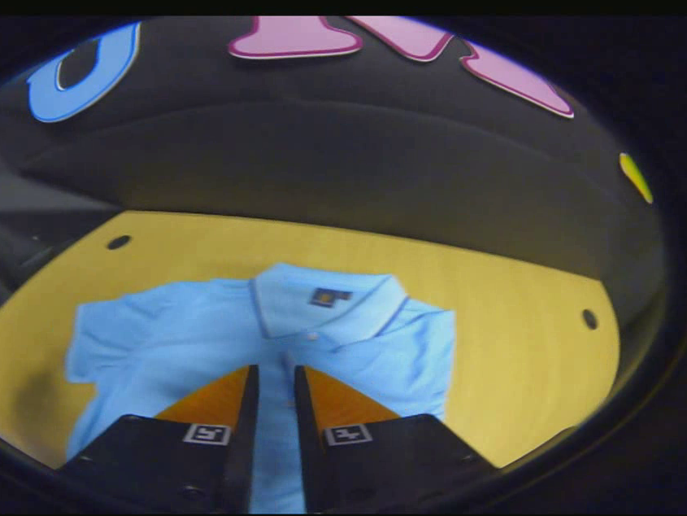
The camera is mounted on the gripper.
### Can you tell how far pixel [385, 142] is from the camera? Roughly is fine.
0.25 m

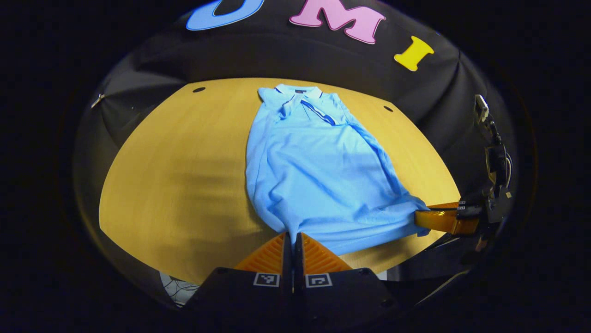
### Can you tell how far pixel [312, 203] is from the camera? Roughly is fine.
0.21 m

